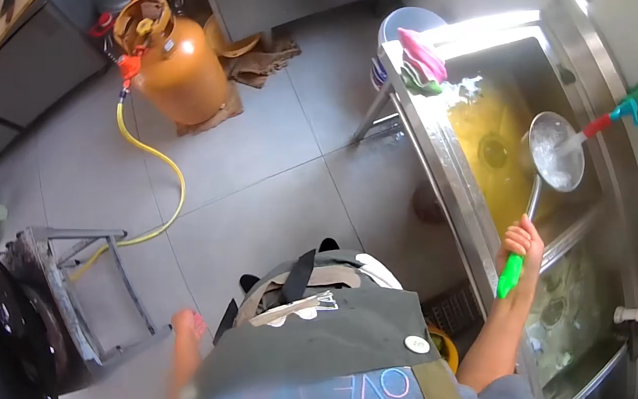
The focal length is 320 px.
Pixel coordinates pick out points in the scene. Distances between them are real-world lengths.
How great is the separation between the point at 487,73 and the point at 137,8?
1.058m

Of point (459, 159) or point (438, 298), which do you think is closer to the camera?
point (459, 159)

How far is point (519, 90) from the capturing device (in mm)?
709

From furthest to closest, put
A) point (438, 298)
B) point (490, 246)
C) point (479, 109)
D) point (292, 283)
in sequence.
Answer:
point (438, 298), point (479, 109), point (490, 246), point (292, 283)

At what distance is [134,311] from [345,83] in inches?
53.10

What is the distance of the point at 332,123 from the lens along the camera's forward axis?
1301 mm

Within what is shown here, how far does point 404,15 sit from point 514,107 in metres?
0.592

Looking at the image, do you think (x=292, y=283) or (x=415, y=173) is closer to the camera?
(x=292, y=283)

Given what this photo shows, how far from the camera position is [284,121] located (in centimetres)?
129.1

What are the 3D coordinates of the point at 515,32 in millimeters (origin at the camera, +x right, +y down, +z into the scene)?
(516, -441, 632)

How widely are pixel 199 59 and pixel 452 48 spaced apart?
77.2cm

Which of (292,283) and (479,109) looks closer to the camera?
(292,283)

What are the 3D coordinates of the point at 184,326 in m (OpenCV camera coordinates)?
(-0.257, 0.243, 0.526)

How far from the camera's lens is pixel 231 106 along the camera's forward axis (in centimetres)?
129.3

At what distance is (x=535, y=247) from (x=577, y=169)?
35.7 cm

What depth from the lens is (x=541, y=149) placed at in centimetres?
56.6

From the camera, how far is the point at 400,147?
1.360m

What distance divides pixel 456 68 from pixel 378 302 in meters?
0.691

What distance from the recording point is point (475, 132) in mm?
768

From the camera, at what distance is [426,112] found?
0.593 m

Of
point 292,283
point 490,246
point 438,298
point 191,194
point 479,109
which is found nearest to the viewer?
point 292,283

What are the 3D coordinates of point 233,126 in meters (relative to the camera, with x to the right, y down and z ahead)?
(-0.368, -0.306, 1.287)

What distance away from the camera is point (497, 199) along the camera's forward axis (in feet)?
2.494
